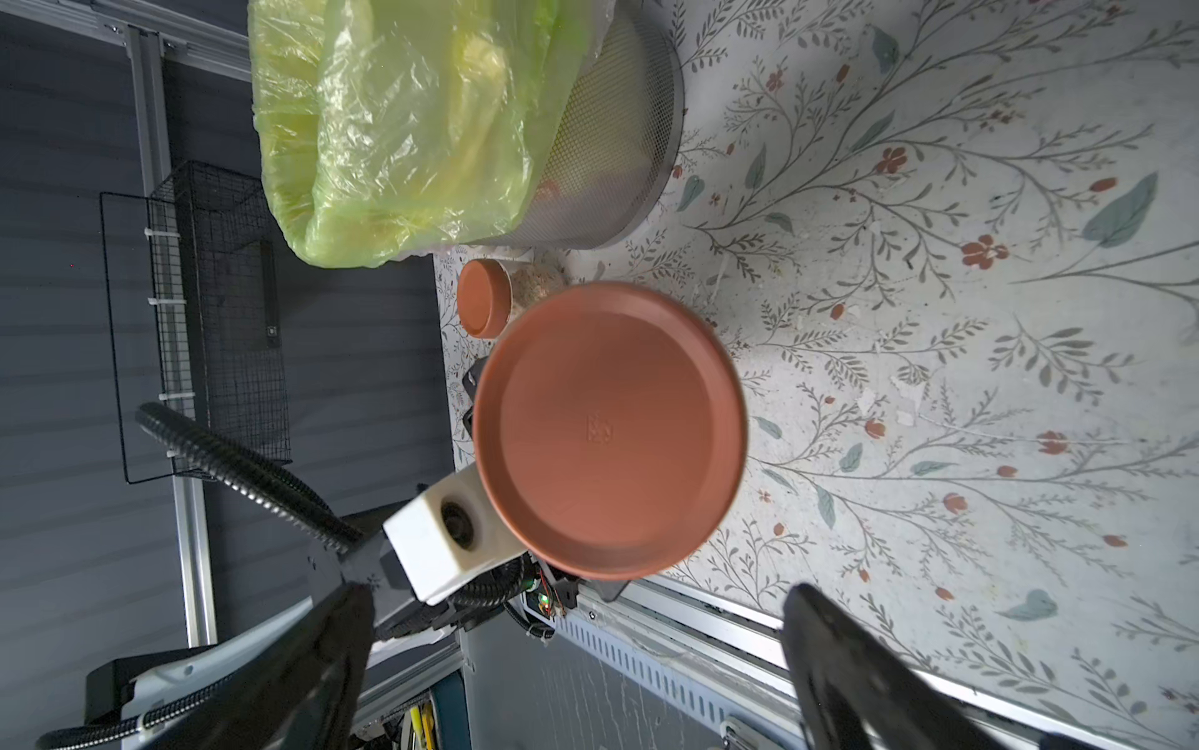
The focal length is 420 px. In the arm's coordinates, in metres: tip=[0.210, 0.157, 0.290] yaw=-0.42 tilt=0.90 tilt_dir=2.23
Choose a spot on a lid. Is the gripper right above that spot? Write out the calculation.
Lid: at (609, 407)
Going straight down, the gripper lands at: (894, 425)
Offset right in the image ≈ -0.017 m
Offset up in the image ≈ 0.037 m
Image right, in the arm's axes = (cos(yaw), sin(yaw)) = (cos(-0.42), sin(-0.42)) = (0.913, -0.408)
Image up, in the arm's axes = (-sin(yaw), cos(yaw)) = (0.408, 0.913)
Move = offset right × image right + offset up × image up = -0.017 × (0.913, -0.408) + 0.037 × (0.408, 0.913) = (0.000, 0.041) m
Goal = tip + move = (0.210, 0.157) + (0.000, 0.041) = (0.210, 0.198) m
Distance to move = √(0.000² + 0.041²) = 0.041 m
Lined up (within 0.02 m)? 0.041 ≥ 0.02, so no
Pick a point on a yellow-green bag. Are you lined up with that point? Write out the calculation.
Yellow-green bag: at (409, 97)
Going straight down, the gripper lands at: (894, 425)
Offset right in the image ≈ -0.141 m
Offset up in the image ≈ 0.159 m
Image right, in the arm's axes = (cos(yaw), sin(yaw)) = (cos(-0.42), sin(-0.42)) = (0.913, -0.408)
Image up, in the arm's axes = (-sin(yaw), cos(yaw)) = (0.408, 0.913)
Move = offset right × image right + offset up × image up = -0.141 × (0.913, -0.408) + 0.159 × (0.408, 0.913) = (-0.064, 0.203) m
Goal = tip + move = (0.210, 0.157) + (-0.064, 0.203) = (0.146, 0.360) m
Distance to move = √((-0.064)² + 0.203²) = 0.213 m
Lined up (within 0.02 m)? 0.213 ≥ 0.02, so no
